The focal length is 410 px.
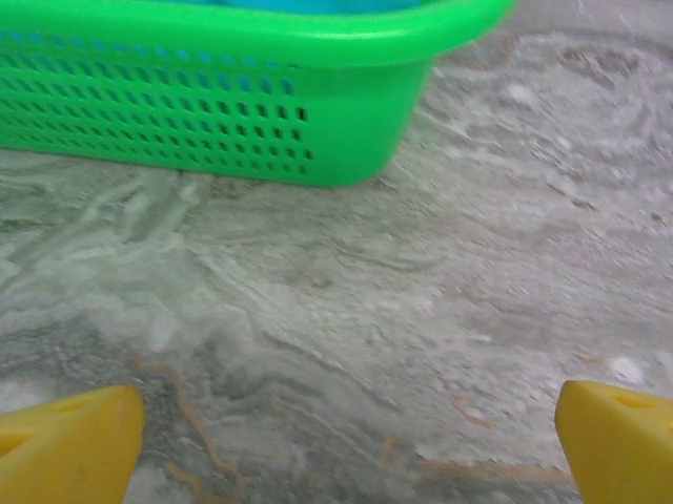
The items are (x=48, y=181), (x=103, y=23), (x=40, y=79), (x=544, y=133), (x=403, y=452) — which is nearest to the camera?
(x=103, y=23)

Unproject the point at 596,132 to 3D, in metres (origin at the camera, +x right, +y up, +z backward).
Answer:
(0.143, 0.067, -0.229)

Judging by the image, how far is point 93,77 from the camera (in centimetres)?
15.4

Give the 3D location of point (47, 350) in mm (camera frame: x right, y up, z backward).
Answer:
(-112, -37, -156)

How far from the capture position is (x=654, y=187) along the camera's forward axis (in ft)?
0.673

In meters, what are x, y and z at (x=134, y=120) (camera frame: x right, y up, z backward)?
(-0.088, 0.056, -0.174)

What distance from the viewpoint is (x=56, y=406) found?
3.13 inches

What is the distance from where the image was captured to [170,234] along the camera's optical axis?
187 mm

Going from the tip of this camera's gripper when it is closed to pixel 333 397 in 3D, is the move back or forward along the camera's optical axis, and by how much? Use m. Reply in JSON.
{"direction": "forward", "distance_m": 0.054}

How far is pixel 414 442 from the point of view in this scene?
0.138m

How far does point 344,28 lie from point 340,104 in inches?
1.50

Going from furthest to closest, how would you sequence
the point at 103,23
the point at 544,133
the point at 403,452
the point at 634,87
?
the point at 634,87, the point at 544,133, the point at 403,452, the point at 103,23

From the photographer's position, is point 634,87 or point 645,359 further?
point 634,87

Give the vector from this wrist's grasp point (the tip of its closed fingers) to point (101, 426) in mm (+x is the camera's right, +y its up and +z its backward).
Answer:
(-48, 1, 13)

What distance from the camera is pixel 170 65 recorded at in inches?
5.59

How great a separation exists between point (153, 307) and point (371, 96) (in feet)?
0.390

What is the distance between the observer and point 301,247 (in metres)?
0.184

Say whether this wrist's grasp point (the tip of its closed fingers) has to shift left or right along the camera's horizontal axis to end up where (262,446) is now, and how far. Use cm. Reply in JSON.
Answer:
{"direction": "left", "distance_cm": 2.8}

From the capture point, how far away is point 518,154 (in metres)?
0.218

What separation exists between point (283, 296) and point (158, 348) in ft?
0.169

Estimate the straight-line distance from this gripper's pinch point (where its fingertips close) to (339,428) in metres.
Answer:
0.054

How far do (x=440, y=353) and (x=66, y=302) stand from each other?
0.151 meters

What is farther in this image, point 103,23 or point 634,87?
point 634,87

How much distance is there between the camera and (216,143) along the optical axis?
179mm

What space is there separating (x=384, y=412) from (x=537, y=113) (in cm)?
19.3

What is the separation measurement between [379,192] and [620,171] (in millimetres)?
127
